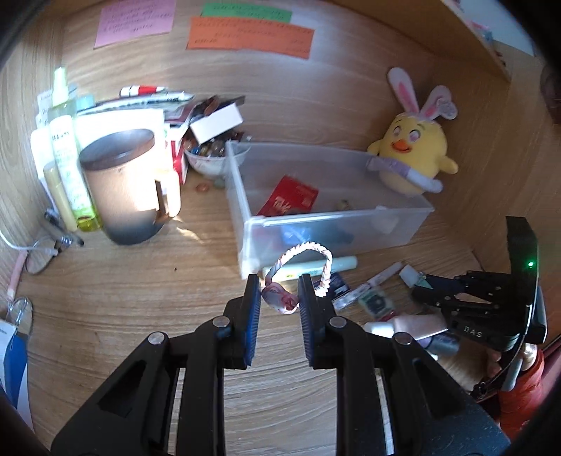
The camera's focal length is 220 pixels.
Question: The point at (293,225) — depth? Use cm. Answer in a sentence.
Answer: The point at (293,225) is at a depth of 17.8 cm.

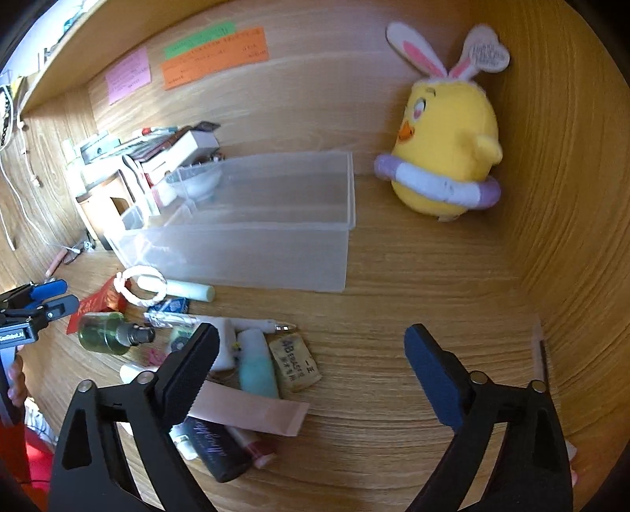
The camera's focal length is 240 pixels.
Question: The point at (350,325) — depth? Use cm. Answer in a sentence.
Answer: The point at (350,325) is at a depth of 18.6 cm.

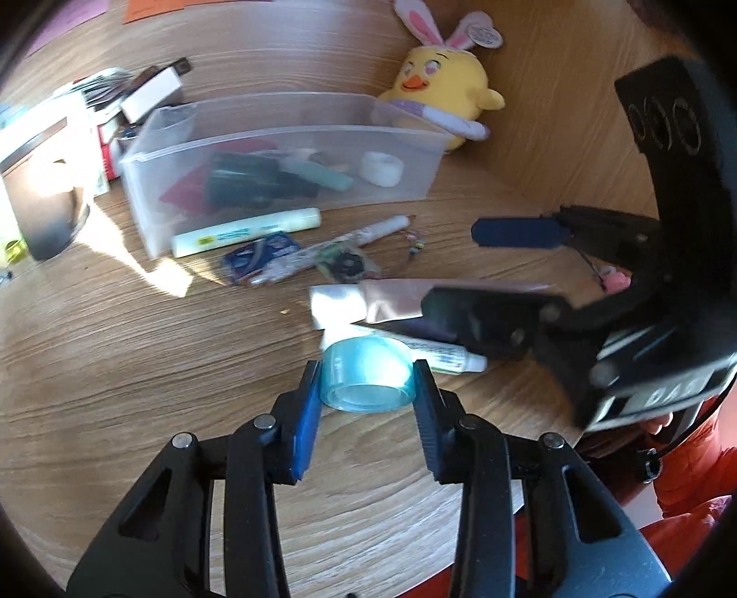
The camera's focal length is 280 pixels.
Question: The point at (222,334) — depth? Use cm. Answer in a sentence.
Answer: The point at (222,334) is at a depth of 13.6 cm.

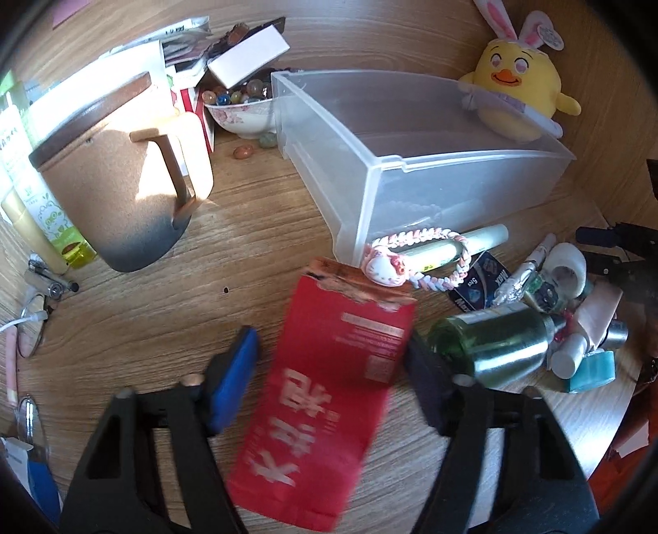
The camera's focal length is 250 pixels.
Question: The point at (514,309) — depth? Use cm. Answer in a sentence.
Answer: The point at (514,309) is at a depth of 9.6 cm.

